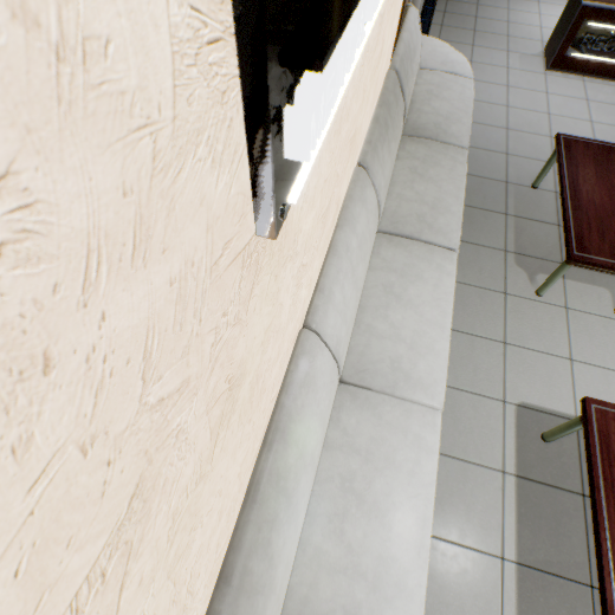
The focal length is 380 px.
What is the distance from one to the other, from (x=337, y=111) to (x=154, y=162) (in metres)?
1.45

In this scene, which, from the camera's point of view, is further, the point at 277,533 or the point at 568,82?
the point at 568,82

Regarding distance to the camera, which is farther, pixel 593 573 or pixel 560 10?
pixel 560 10

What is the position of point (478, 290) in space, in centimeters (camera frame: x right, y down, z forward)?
(146, -14, 327)

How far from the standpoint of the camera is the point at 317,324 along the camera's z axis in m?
1.74

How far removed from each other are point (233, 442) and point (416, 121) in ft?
10.9

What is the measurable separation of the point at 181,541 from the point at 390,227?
2.35 metres

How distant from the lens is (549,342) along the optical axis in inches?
119

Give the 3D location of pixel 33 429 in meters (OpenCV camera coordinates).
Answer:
(-0.28, 0.13, 0.38)

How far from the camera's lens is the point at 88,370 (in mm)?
446

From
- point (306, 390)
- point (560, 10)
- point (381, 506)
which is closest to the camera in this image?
point (306, 390)

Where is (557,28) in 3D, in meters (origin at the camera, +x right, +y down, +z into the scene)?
(3.40, -3.78, 5.38)

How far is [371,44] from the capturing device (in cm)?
231

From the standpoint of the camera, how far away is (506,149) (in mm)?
4392

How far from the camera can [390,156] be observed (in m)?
2.81

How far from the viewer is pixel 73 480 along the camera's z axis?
467 millimetres

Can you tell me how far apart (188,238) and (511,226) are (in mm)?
3833

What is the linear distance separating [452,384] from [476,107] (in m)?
3.84

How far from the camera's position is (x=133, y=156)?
0.44m

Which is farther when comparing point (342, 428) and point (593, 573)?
point (593, 573)

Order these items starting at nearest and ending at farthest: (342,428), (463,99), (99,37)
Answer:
1. (99,37)
2. (342,428)
3. (463,99)

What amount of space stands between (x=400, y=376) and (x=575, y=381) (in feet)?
5.43

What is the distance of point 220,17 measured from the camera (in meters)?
0.56
